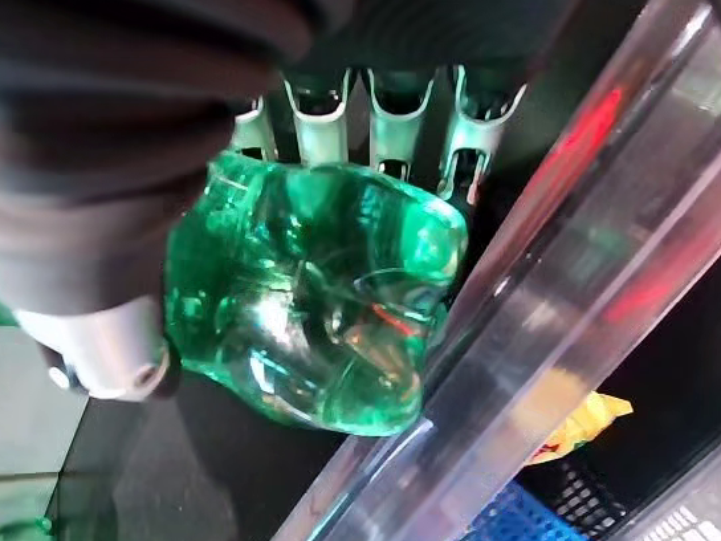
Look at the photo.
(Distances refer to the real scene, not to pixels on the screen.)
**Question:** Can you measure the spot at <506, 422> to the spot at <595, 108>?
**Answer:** 96 millimetres

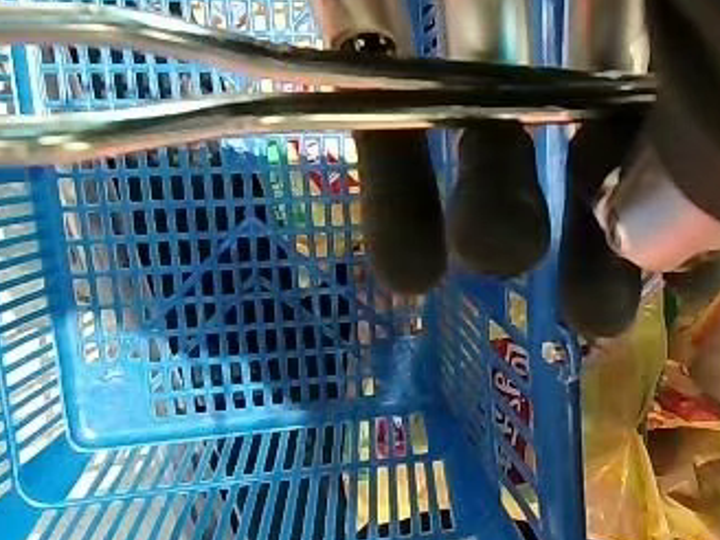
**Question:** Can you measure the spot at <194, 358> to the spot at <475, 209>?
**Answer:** 351 millimetres

